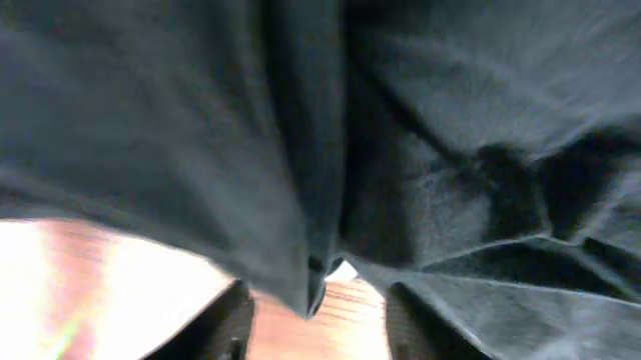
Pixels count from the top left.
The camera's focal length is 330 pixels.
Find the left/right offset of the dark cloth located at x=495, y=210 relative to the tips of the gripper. Right by 1.9 inches.
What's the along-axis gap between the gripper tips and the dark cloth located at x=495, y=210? 0.2 inches.
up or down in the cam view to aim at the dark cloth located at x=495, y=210 Up.
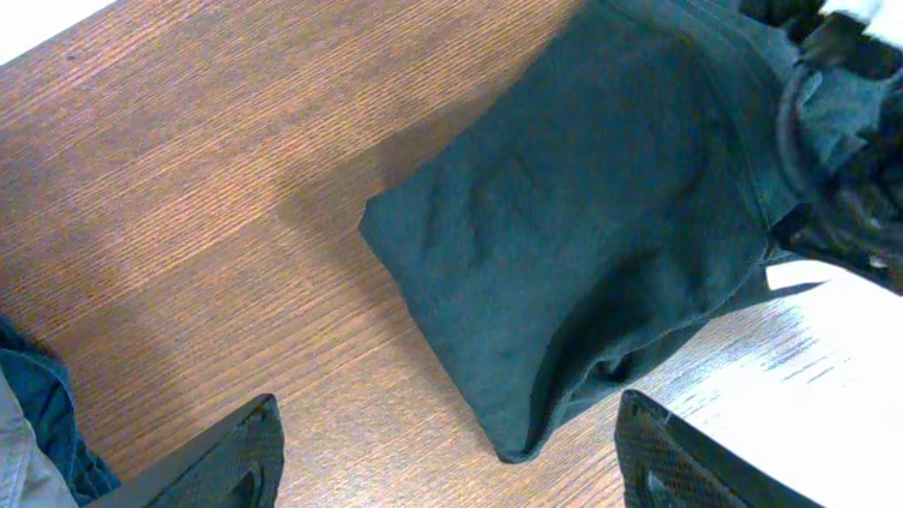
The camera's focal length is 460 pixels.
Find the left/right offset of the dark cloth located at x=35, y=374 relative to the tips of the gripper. Left by 9.0 inches.
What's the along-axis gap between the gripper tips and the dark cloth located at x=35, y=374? 4.8 inches.
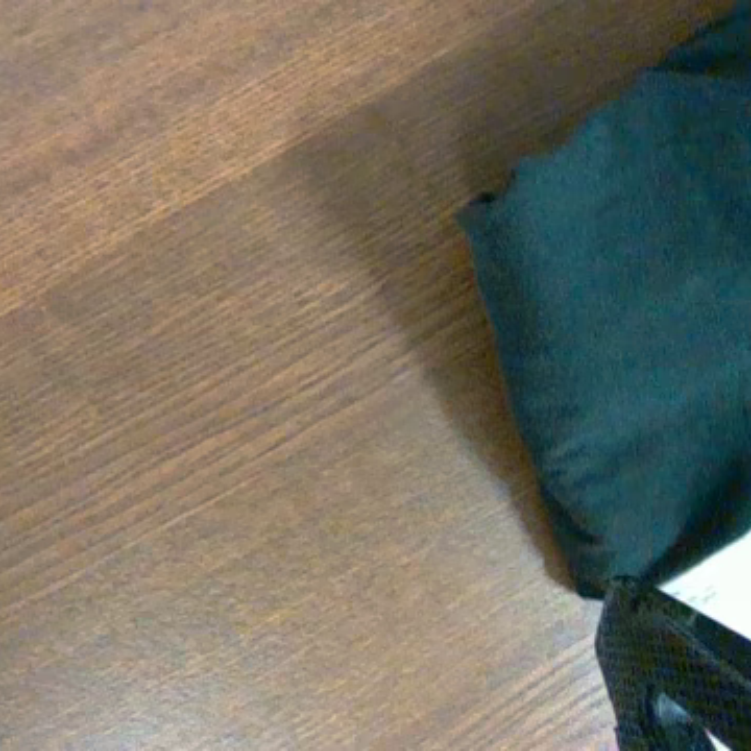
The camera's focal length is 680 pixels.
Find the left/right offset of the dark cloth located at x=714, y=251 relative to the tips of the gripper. Right by 6.2 inches.
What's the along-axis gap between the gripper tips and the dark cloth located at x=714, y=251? 6.8 inches.
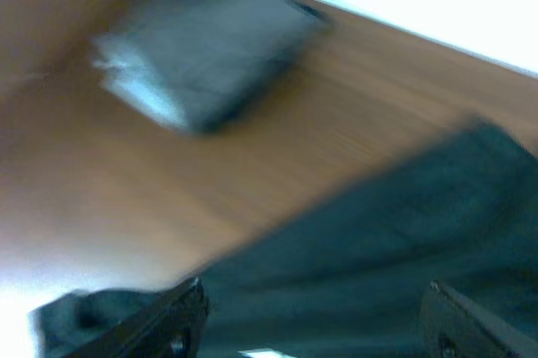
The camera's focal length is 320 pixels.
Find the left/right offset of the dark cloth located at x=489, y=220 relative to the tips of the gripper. Right by 8.0 inches.
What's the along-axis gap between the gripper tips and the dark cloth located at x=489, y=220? 9.9 inches.
